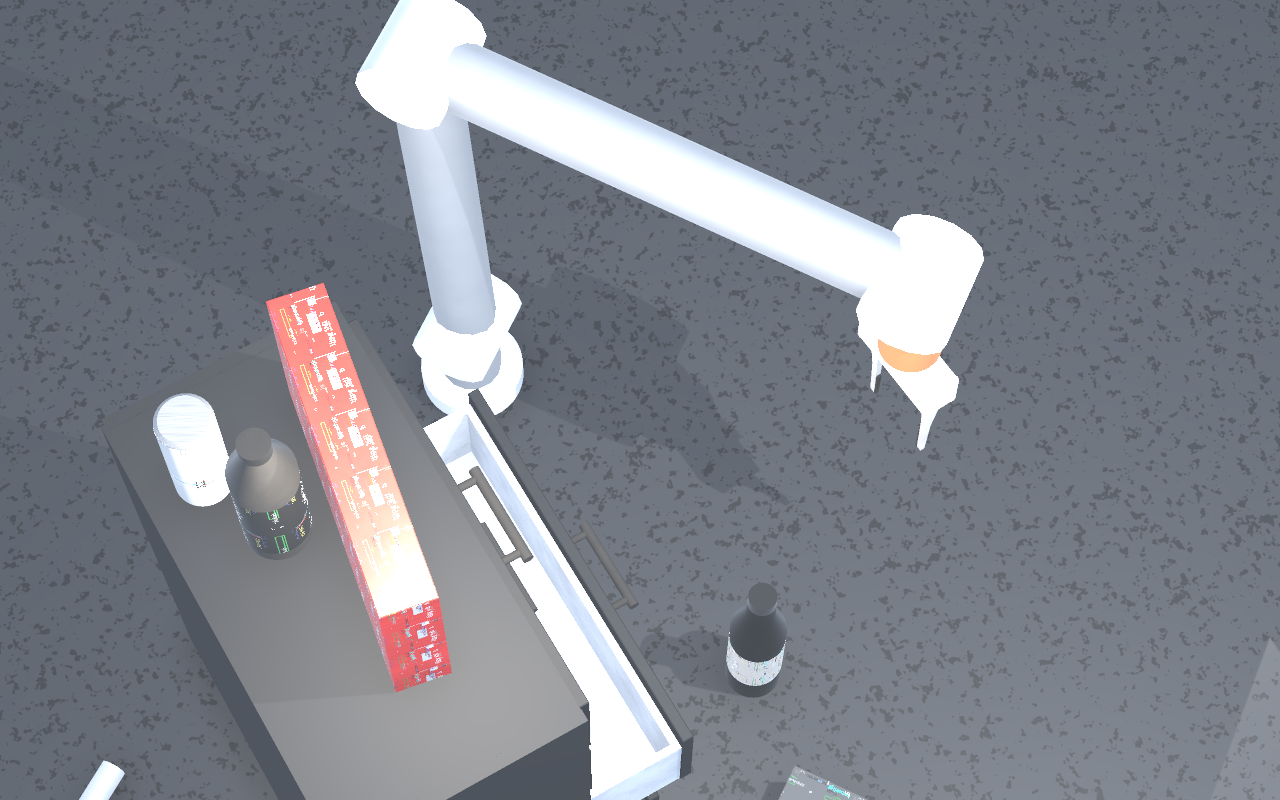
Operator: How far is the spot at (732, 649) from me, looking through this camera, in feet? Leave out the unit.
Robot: 9.3
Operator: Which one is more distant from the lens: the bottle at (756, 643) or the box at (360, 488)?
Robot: bottle
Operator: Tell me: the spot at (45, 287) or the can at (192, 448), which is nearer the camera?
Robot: can at (192, 448)
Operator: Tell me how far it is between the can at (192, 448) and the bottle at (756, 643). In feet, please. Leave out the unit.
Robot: 2.4
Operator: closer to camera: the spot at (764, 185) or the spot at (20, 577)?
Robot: spot at (764, 185)
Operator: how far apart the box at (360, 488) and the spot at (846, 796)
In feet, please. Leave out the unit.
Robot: 2.7
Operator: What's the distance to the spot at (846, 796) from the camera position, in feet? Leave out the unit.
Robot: 9.2
